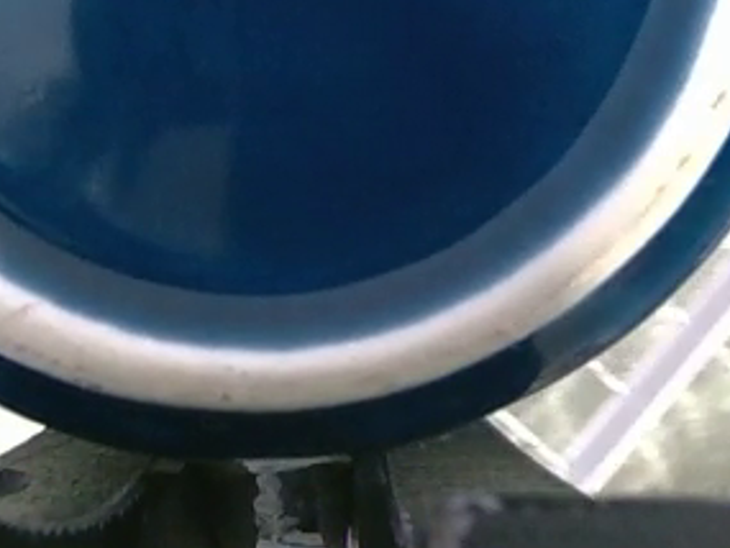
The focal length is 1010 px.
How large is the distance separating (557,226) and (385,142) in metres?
0.013

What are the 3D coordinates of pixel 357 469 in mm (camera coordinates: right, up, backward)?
(-1, -16, -83)

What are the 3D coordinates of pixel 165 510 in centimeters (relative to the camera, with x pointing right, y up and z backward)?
(-1.4, -1.7, -7.2)

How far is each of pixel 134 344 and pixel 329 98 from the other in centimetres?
2.1

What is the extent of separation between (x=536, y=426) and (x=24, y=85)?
0.291m

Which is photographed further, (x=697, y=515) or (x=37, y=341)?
(x=37, y=341)

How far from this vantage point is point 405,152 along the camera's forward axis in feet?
0.225

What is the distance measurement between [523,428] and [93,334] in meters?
0.284

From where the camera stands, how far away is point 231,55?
67 millimetres

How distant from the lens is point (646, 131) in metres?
0.068

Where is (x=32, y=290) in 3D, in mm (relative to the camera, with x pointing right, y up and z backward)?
(-22, -1, -66)

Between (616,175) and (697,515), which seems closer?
(697,515)

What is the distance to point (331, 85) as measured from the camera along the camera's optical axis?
68 mm

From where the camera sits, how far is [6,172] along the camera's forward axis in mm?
67

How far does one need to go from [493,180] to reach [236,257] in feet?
0.061

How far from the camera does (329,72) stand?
0.221 feet

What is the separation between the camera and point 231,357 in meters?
0.069

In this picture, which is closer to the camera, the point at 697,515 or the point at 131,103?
the point at 697,515

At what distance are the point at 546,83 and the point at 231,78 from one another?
0.85 inches

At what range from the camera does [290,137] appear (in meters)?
0.068

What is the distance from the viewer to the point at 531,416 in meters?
0.337
